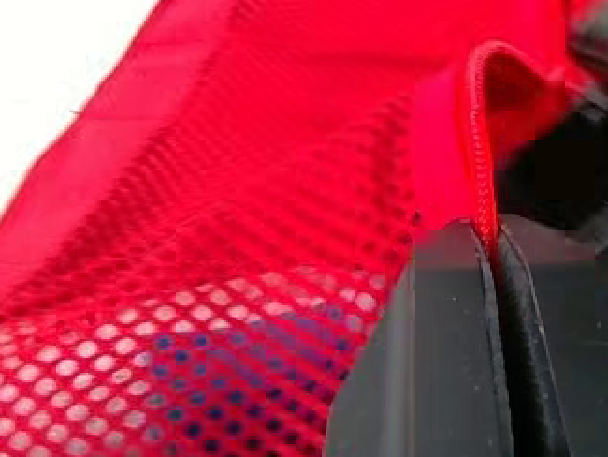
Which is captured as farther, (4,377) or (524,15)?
(524,15)

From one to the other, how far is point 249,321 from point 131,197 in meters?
0.071

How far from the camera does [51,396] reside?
4.71 inches

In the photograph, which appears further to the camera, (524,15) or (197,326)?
(524,15)

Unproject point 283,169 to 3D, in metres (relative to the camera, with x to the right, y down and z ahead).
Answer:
(-0.003, -0.011, 0.144)

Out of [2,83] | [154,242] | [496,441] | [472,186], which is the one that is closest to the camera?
[496,441]

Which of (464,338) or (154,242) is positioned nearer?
(464,338)

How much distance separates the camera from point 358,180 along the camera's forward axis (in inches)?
4.88

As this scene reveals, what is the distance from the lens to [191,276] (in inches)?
5.00

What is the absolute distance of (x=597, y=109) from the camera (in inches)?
5.13

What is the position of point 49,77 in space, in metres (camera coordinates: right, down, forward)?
(-0.077, -0.047, 0.240)

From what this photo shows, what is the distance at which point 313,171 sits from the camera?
13.5 centimetres

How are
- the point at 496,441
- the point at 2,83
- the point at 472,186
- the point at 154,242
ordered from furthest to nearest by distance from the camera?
the point at 2,83 > the point at 154,242 > the point at 472,186 > the point at 496,441

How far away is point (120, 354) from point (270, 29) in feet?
0.519

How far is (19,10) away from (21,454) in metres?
0.195

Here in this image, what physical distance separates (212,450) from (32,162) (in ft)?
0.422

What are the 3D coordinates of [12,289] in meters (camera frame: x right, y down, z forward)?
(-0.060, 0.012, 0.167)

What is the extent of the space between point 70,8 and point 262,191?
16.3cm

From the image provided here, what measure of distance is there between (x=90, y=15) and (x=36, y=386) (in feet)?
0.574

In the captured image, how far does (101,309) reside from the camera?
0.426 ft

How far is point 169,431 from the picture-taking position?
113 mm

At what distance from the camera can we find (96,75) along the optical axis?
239 mm

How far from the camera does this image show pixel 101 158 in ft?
0.681
